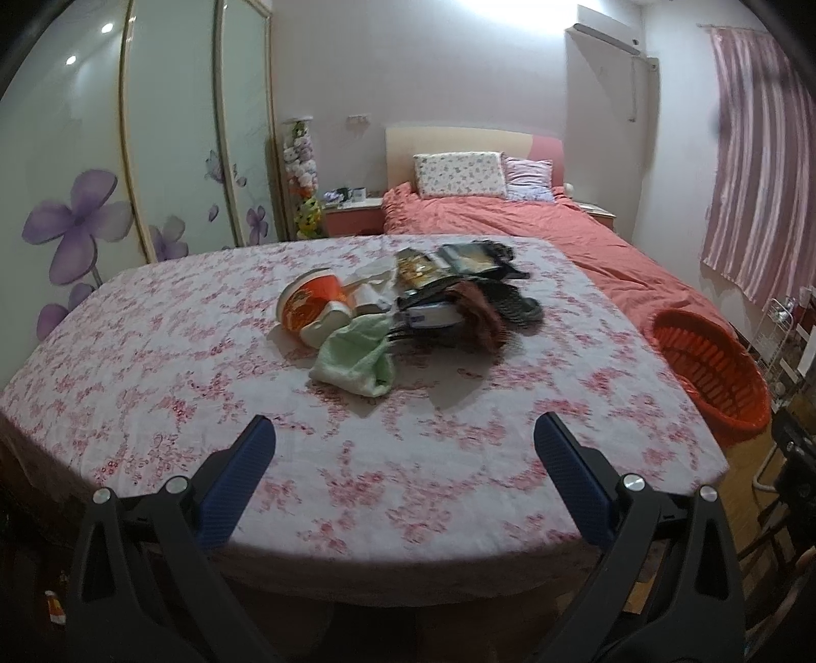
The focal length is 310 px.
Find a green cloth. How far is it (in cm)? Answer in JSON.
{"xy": [357, 356], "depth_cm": 28.8}
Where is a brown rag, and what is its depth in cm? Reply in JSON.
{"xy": [479, 314], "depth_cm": 28.4}
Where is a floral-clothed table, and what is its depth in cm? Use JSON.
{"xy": [152, 388], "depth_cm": 26.7}
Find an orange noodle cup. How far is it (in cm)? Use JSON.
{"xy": [309, 304], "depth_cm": 33.2}
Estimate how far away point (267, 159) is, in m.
1.916
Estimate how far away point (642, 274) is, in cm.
111.0
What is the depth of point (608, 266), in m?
1.160
